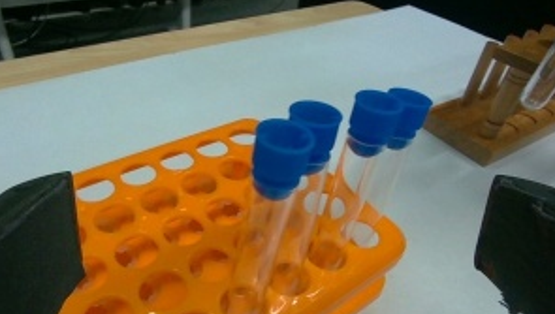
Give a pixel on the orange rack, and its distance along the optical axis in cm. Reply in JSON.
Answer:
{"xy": [160, 294], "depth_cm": 15.7}

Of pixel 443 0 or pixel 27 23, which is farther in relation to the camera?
pixel 27 23

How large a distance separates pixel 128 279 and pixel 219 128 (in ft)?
0.368

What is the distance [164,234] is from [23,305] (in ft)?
0.373

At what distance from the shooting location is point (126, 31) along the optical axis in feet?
6.339

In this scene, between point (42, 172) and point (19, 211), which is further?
point (42, 172)

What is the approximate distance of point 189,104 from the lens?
0.350 meters

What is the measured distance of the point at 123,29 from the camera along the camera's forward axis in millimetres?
1939

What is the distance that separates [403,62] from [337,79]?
100 mm

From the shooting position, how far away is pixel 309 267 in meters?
0.171

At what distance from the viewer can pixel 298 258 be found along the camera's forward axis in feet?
0.510

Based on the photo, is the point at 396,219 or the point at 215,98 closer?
the point at 396,219

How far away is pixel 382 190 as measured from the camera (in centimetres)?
17.7

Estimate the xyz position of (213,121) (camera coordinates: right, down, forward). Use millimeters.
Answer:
(-53, -29, 335)

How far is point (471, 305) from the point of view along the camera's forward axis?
229 millimetres

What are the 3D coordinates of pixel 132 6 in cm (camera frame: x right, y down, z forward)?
(-77.7, -80.5, 214.9)

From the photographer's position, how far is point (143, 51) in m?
0.461

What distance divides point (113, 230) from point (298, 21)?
48.7 cm
